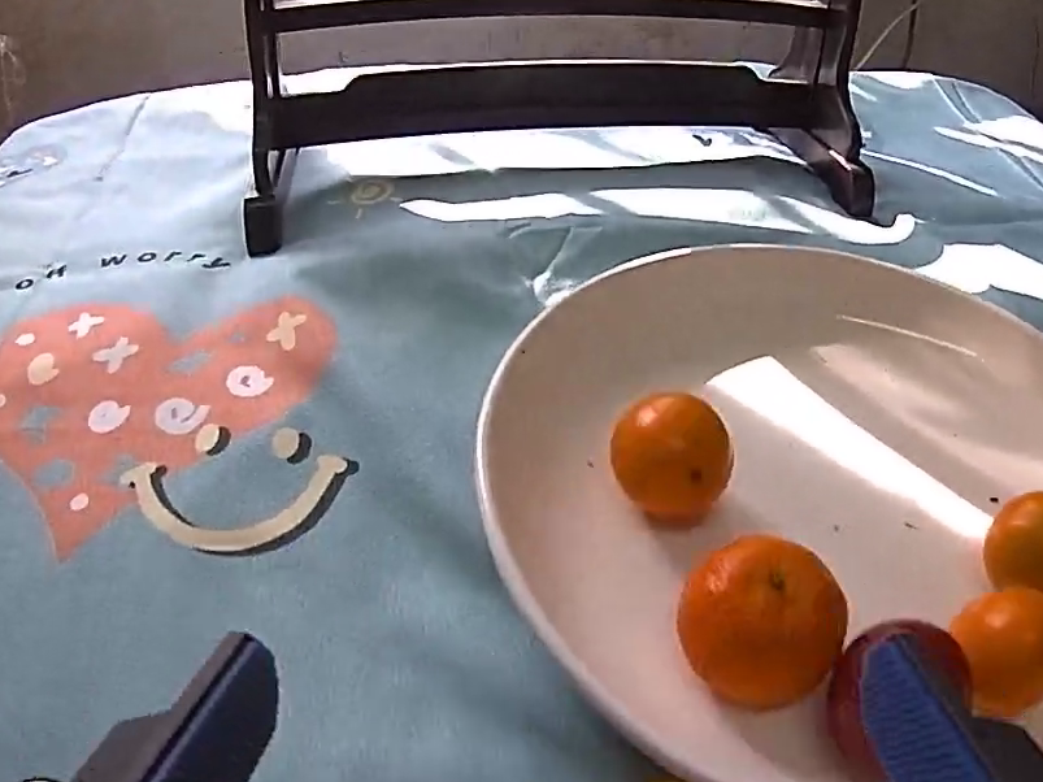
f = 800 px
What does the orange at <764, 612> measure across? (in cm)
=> ~4.3 cm
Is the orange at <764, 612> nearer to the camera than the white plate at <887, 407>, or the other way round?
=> The orange
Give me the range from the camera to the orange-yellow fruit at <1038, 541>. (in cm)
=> ~21.0 cm
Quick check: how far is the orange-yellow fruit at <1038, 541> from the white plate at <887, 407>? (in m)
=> ~0.100 m
